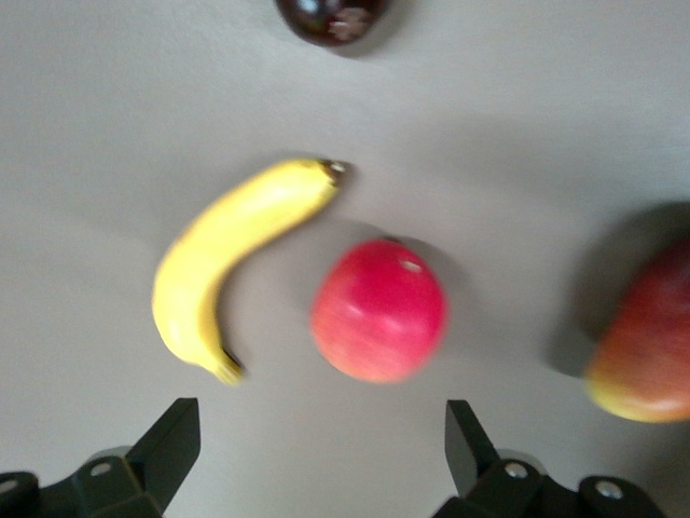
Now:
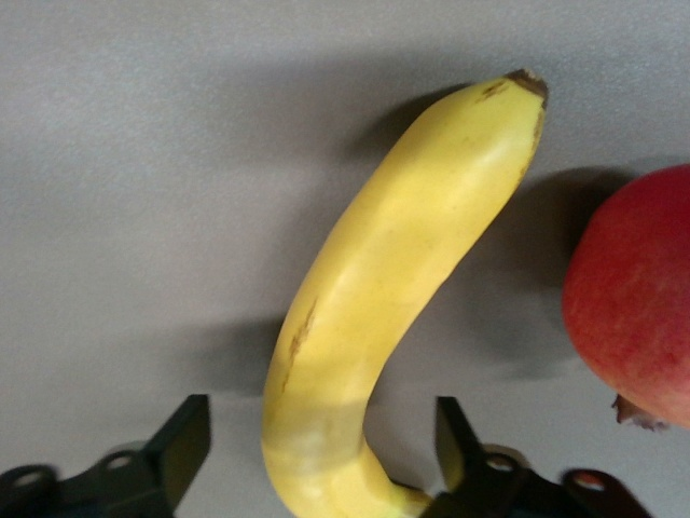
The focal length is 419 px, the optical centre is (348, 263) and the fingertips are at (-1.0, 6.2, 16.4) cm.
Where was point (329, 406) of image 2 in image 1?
[189, 278]
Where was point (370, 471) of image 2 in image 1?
[205, 327]
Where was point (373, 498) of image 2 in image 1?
[201, 343]
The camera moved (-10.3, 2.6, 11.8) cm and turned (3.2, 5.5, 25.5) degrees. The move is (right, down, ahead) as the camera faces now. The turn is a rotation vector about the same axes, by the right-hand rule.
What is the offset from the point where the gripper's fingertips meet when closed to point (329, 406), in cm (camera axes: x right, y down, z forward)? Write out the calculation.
In image 1: (189, 278)
Lens distortion: small
Corrected for the turn = (189, 278) rotated by (-3.2, -5.5, -25.5) degrees = (170, 381)
Parallax in x = 170 - 329 = -159 px
Pixels from centre = 170 - 348 = -178 px
Depth = (focal length * move right - pixels from centre * move ahead) / parallax = (419 * (-10.3) - (-178) * 11.8) / (-159) = (-4315.7 - (-2100.4)) / (-159) = -2215.3 / (-159) = 13.9 cm
Right of the camera = (x - centre x) * depth / focal length = (329 - 348) * 13.9 / 419 = -0.6 cm
Down from the camera = (y - centre y) * depth / focal length = (406 - 263) * 13.9 / 419 = 4.7 cm
Offset = (right, down, depth) - fingertips = (-0.6, 4.7, 13.9) - (-1.0, 6.2, 16.4) = (0.4, -1.5, -2.5) cm
Would the fingertips close on that exact spot? maybe
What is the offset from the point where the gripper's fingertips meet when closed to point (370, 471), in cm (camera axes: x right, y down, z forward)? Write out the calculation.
In image 1: (205, 327)
Lens distortion: small
Corrected for the turn = (205, 327) rotated by (-3.2, -5.5, -25.5) degrees = (207, 420)
Parallax in x = 207 - 370 = -163 px
Pixels from centre = 207 - 348 = -141 px
Depth = (focal length * move right - pixels from centre * move ahead) / parallax = (419 * (-10.3) - (-141) * 11.8) / (-163) = (-4315.7 - (-1663.8)) / (-163) = -2651.9 / (-163) = 16.3 cm
Right of the camera = (x - centre x) * depth / focal length = (370 - 348) * 16.3 / 419 = 0.9 cm
Down from the camera = (y - centre y) * depth / focal length = (471 - 263) * 16.3 / 419 = 8.1 cm
Offset = (right, down, depth) - fingertips = (0.9, 8.1, 16.3) - (-1.0, 6.2, 16.4) = (1.9, 1.9, -0.1) cm
Would the fingertips close on that exact spot? no
